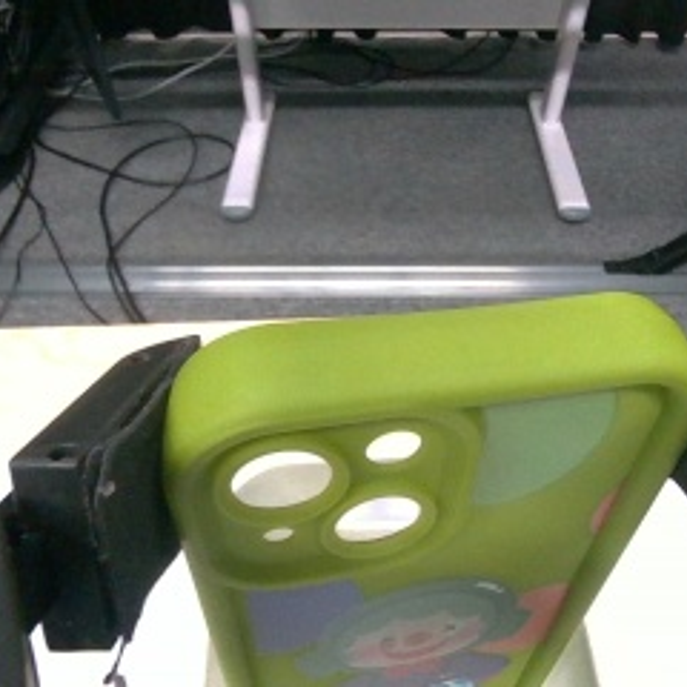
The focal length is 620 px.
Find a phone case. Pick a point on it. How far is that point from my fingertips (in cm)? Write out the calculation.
Where the fingertips would meet: pixel (422, 388), depth ~ 11.2 cm
Phone case: pixel (419, 459), depth ~ 8.1 cm
Forward = object depth - fingertip depth = 8.1 - 11.2 = -3.1 cm
Right of the fingertips ~ -0.3 cm
Down from the fingertips ~ 0.7 cm
Distance = sqrt(forward**2 + right**2 + down**2) = sqrt((-3.1)**2 + (-0.3)**2 + 0.7**2) = 3.2 cm
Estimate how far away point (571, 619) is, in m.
0.127
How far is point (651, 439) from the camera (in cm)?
8.5
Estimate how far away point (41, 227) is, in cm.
134.3
